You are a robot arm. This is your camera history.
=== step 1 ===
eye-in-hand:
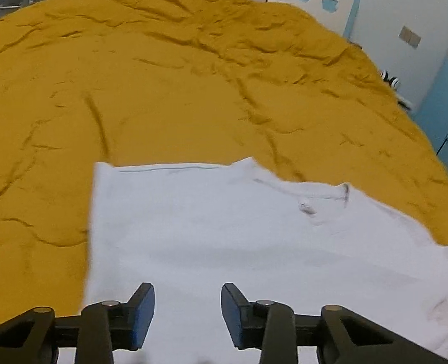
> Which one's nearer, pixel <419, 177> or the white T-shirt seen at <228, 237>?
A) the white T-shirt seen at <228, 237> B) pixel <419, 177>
A) the white T-shirt seen at <228, 237>
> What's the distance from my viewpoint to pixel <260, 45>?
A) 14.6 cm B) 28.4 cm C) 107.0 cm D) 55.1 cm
C) 107.0 cm
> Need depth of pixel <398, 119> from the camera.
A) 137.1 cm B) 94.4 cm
B) 94.4 cm
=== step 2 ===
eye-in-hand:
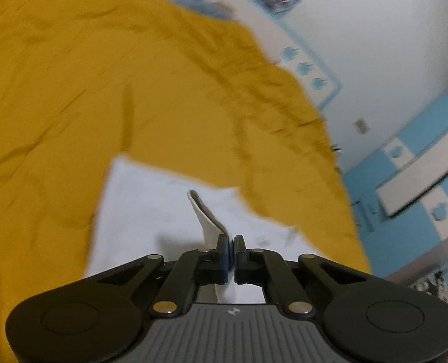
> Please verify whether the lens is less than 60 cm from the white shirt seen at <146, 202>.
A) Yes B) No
A) Yes
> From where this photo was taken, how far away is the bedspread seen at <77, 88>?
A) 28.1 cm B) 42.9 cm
A) 28.1 cm
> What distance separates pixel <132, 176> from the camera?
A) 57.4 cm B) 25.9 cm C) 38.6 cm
B) 25.9 cm
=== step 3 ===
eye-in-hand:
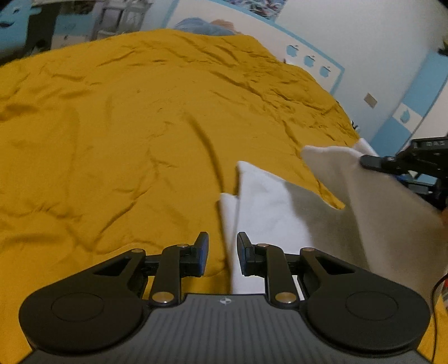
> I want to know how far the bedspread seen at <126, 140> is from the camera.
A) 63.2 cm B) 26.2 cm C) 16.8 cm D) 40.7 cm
B) 26.2 cm
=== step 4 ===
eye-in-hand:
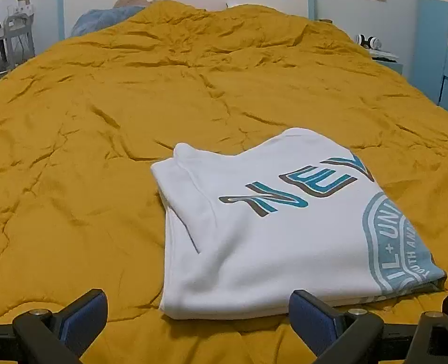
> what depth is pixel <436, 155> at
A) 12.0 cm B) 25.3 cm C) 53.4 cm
C) 53.4 cm
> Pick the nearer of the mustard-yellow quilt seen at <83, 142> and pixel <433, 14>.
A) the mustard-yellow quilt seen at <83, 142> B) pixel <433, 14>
A) the mustard-yellow quilt seen at <83, 142>
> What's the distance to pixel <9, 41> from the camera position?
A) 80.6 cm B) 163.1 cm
B) 163.1 cm
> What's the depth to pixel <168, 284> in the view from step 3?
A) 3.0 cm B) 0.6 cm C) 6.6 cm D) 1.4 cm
C) 6.6 cm
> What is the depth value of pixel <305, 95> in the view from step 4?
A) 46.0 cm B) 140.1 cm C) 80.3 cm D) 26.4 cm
C) 80.3 cm
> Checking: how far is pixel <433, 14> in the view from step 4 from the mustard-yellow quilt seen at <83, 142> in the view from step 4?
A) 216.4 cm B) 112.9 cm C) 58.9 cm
A) 216.4 cm
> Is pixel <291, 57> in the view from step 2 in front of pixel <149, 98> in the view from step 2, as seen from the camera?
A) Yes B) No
B) No
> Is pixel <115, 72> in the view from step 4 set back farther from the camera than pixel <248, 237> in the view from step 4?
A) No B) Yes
B) Yes
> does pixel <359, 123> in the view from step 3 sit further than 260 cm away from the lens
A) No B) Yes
A) No
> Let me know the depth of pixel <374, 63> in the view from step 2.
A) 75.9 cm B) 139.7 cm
B) 139.7 cm
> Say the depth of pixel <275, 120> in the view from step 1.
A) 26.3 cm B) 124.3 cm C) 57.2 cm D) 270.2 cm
C) 57.2 cm
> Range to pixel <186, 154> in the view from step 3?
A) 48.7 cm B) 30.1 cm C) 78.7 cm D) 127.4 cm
B) 30.1 cm
